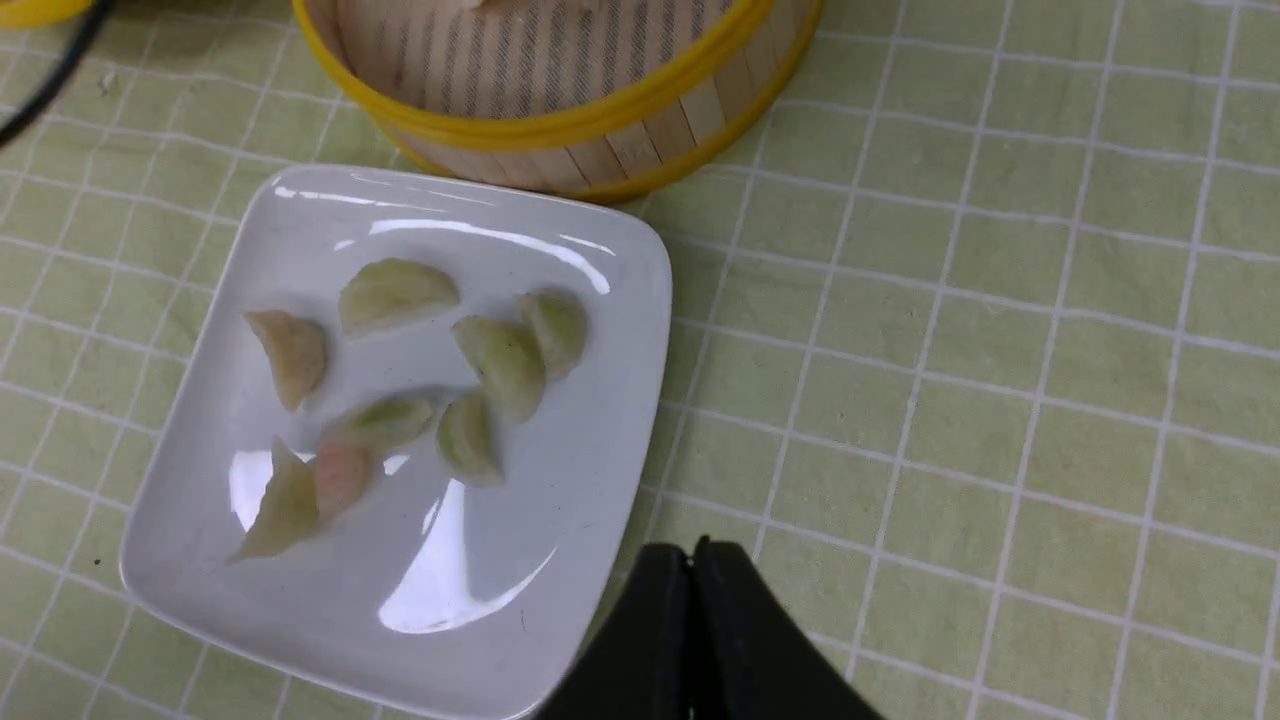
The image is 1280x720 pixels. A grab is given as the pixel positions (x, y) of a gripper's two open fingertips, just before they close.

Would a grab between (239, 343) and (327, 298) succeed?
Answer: Yes

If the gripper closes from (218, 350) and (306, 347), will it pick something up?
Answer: No

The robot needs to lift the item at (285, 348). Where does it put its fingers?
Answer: [[260, 356], [323, 329]]

